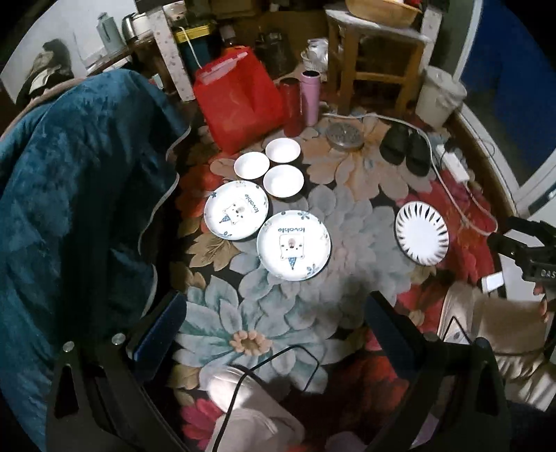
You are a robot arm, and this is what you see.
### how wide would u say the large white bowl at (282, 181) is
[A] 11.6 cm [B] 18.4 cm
A

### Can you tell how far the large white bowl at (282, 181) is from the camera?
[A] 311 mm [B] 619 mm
B

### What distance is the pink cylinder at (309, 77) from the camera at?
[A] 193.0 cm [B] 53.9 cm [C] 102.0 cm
B

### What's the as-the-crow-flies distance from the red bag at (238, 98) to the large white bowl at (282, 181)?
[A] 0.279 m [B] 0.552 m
A

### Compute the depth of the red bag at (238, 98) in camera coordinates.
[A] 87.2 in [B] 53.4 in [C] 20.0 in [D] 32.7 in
C

